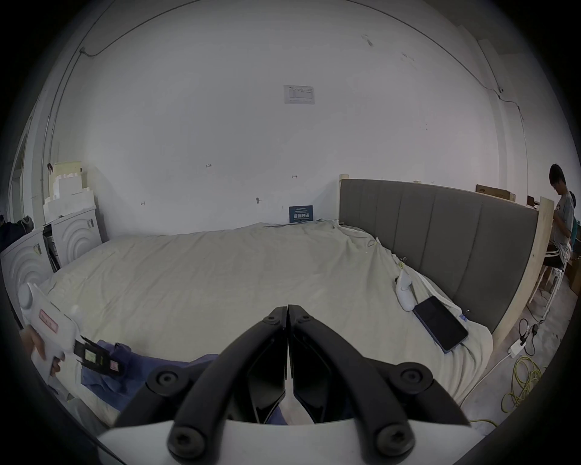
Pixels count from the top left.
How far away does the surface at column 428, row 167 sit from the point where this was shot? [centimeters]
129.2 cm
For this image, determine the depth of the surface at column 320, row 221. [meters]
1.169 m
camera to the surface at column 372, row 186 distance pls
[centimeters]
73.5 cm
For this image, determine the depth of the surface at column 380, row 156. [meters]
1.206 m
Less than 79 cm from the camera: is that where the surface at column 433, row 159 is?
Nope
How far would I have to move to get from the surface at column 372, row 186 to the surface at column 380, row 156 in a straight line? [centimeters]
72.2 cm
